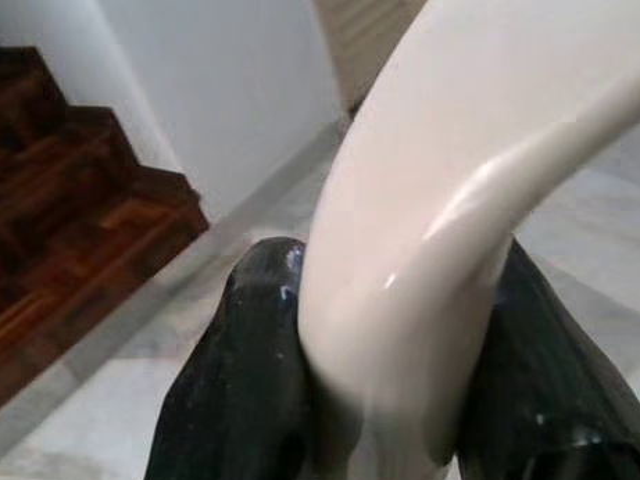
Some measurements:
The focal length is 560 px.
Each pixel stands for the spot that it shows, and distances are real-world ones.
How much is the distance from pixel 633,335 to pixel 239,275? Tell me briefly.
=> About 1003 mm, straight-line.
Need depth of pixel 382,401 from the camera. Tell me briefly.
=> Estimated at 61 mm.
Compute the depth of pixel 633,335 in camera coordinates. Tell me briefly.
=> That's 922 mm.
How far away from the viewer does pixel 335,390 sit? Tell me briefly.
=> It's about 63 mm away.
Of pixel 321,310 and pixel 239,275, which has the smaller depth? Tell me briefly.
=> That would be pixel 321,310.
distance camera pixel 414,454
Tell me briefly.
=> I'd say 68 mm.
